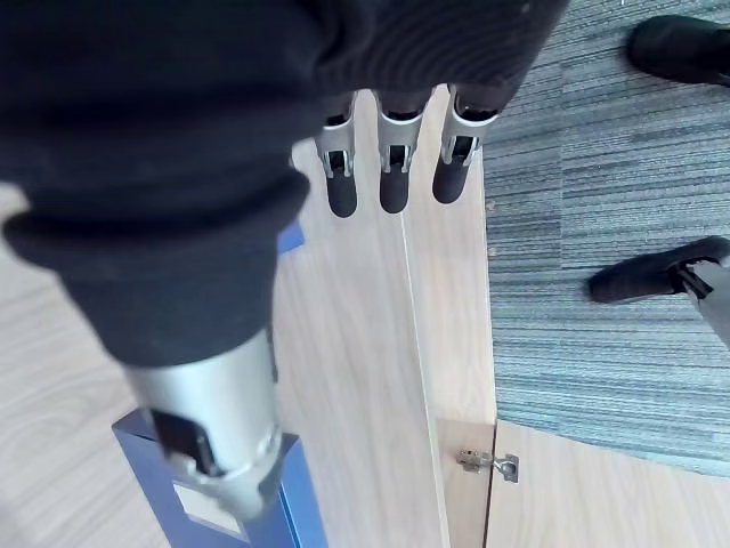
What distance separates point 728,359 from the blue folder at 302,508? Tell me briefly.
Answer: About 0.703 m, straight-line.
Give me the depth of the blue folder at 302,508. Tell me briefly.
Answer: Estimated at 0.315 m.
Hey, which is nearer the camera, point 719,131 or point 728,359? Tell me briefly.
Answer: Point 719,131, by the look of it.
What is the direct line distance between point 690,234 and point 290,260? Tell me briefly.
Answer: Roughly 0.618 m.
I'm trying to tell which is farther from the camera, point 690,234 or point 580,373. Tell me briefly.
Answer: That's point 580,373.
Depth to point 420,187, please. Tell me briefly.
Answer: Roughly 0.582 m.
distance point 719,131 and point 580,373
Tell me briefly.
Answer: About 0.431 m.
